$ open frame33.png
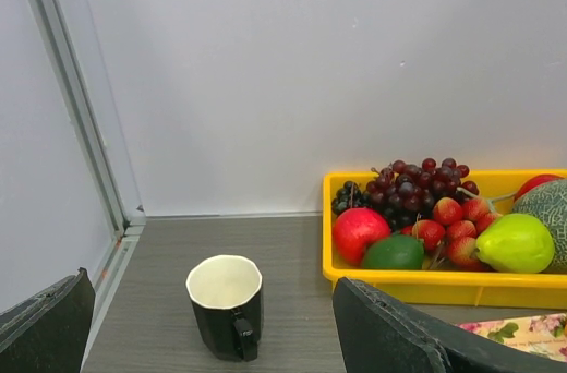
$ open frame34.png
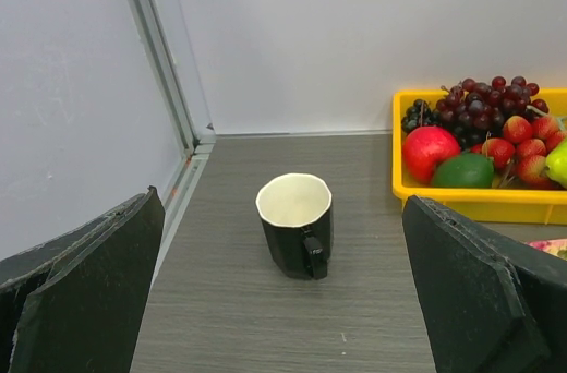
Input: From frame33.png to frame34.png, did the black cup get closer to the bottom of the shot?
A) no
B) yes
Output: A)
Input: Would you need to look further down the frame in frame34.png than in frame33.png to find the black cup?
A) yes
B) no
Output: B)
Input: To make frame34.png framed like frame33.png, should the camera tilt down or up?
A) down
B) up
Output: B)
